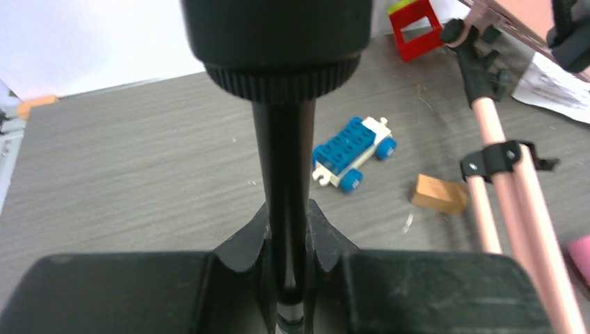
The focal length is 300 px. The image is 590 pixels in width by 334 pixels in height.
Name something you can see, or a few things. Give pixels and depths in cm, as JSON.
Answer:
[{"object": "mount", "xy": [285, 160], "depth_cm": 6.7}]

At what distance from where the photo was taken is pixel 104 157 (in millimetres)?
376

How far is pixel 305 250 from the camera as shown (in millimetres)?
91

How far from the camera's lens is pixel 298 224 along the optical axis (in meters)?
0.083

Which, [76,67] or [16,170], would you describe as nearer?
[16,170]

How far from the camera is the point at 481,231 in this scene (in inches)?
10.08

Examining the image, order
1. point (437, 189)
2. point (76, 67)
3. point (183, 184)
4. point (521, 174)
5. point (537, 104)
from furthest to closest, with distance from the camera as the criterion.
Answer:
point (76, 67), point (537, 104), point (183, 184), point (437, 189), point (521, 174)

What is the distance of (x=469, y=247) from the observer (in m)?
0.302

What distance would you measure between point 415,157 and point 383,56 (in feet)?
0.680

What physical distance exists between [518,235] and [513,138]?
19.9cm

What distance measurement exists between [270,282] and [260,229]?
0.017 meters

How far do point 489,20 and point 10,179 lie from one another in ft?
1.934

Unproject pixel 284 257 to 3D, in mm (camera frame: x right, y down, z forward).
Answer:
(-3, 27, 93)

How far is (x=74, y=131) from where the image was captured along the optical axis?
40.3 cm

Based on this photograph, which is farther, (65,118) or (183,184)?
(65,118)

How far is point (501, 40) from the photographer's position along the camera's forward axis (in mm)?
504

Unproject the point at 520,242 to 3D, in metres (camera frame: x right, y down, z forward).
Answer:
(0.179, 0.058, 0.236)

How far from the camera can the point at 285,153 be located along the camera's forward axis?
0.213ft
